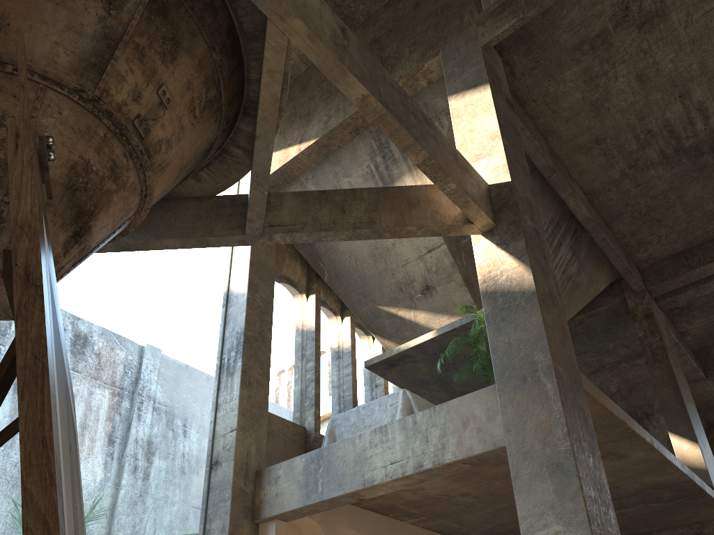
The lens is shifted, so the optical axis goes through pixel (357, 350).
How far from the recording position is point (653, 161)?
10910 mm

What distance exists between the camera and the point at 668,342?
1302 centimetres

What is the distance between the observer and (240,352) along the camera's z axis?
30.5 ft

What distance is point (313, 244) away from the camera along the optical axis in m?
11.1

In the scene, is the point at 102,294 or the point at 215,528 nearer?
the point at 215,528

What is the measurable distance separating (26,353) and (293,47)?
1205cm

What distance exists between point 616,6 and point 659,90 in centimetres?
178

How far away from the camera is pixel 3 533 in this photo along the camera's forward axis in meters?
40.8

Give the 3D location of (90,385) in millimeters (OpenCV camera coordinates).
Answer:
(-20524, 2718, 47155)

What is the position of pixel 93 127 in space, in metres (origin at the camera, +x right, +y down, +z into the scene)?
(-1.93, -1.63, 4.48)

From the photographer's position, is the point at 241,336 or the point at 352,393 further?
the point at 352,393

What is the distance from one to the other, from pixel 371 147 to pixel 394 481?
5803 millimetres

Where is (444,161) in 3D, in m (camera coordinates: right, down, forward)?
(0.89, -1.93, 6.26)

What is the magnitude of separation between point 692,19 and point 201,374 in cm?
4984

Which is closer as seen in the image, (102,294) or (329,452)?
(329,452)

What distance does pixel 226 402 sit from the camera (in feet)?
29.6

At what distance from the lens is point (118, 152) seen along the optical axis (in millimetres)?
4690

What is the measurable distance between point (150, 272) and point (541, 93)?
66.3 ft

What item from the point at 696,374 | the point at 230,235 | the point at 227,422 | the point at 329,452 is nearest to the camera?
the point at 230,235

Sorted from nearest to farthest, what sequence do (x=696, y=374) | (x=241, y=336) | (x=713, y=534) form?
(x=241, y=336) → (x=713, y=534) → (x=696, y=374)

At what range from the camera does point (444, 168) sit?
6.18 meters

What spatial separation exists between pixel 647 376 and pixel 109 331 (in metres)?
42.7

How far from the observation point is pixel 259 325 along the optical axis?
32.0 feet
